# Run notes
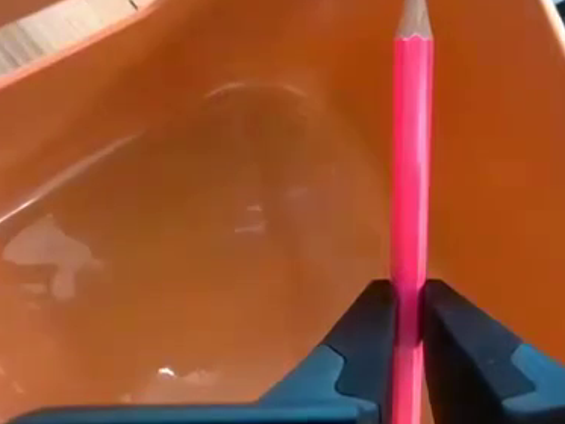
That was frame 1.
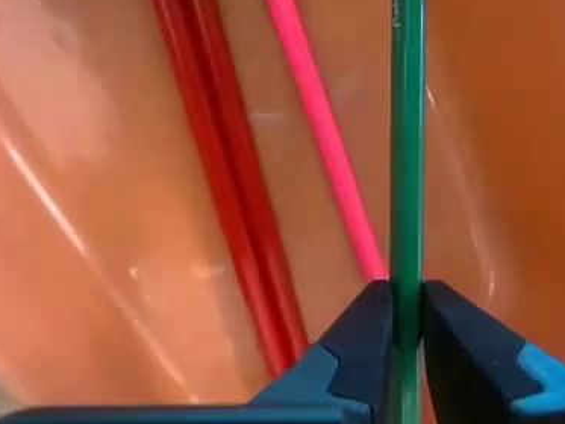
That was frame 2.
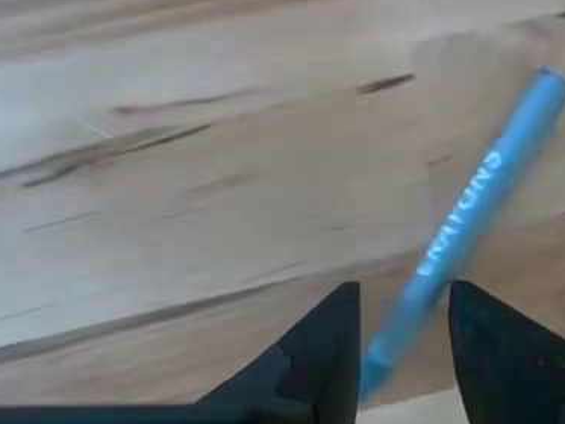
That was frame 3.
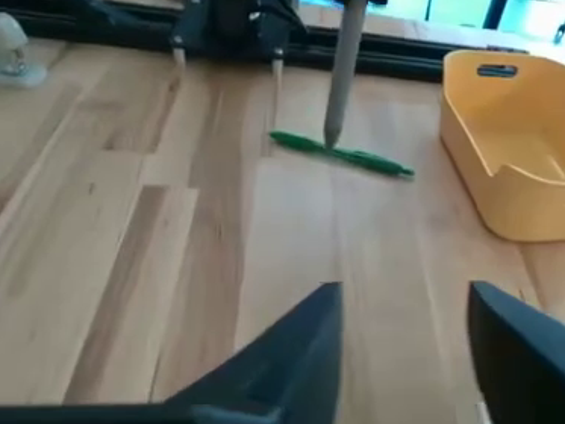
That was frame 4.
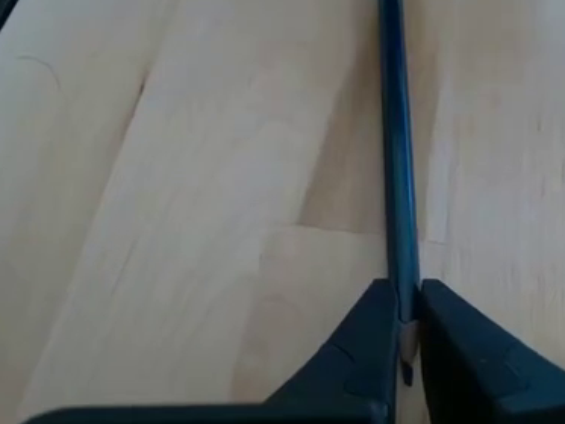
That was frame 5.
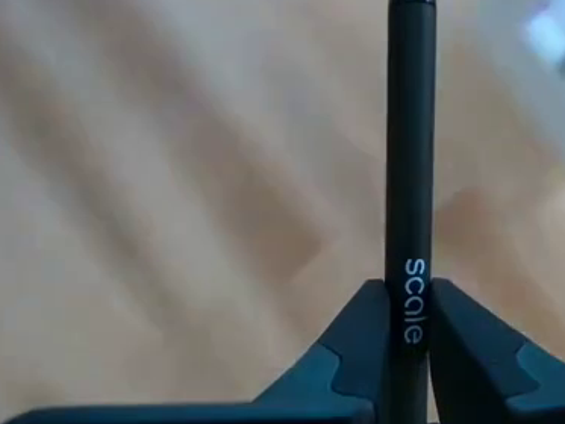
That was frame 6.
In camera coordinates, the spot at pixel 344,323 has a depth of 81 millimeters.
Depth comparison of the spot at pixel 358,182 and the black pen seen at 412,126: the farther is the spot at pixel 358,182.
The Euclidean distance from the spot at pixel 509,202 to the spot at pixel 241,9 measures 176 millimeters.
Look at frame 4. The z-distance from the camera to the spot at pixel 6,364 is 304 millimeters.
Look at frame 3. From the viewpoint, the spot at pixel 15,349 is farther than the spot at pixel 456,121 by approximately 26 millimeters.
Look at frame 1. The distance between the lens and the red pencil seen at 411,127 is 92 millimeters.
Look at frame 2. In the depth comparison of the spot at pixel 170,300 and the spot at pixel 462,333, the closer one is the spot at pixel 462,333.
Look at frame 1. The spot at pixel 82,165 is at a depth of 139 millimeters.
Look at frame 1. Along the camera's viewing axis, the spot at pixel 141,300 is 144 millimeters out.
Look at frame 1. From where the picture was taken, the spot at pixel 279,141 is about 154 millimeters away.
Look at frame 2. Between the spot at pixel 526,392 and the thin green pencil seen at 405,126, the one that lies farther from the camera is the thin green pencil seen at 405,126.
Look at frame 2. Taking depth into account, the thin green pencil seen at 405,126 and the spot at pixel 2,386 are 135 millimeters apart.
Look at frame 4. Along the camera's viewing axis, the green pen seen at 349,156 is 455 millimeters out.
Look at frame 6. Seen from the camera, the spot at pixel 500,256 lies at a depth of 247 millimeters.
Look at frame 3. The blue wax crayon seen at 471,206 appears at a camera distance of 104 millimeters.
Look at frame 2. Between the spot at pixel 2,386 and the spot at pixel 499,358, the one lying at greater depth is the spot at pixel 2,386.
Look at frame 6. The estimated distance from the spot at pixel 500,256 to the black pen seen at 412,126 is 186 millimeters.
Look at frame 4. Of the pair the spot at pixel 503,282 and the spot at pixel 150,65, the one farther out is the spot at pixel 150,65.
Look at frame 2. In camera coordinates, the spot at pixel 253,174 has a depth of 154 millimeters.
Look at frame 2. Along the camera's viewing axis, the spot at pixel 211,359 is 165 millimeters out.
